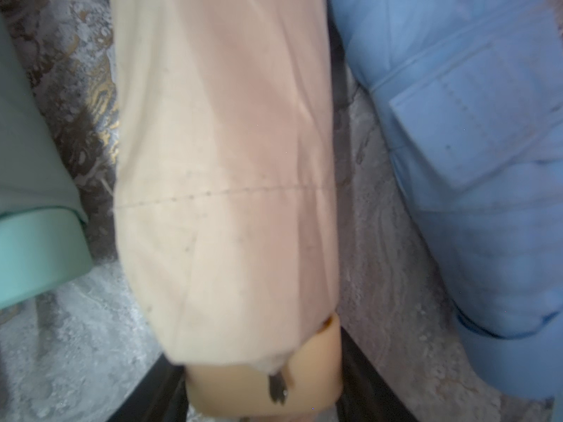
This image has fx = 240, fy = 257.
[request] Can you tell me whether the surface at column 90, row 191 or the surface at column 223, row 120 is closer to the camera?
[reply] the surface at column 223, row 120
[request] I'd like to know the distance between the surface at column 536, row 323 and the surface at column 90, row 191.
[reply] 168 mm
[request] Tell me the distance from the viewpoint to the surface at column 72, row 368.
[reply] 95 mm
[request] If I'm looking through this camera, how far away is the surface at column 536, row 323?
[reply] 85 mm
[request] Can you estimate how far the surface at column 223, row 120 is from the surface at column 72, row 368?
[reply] 121 mm
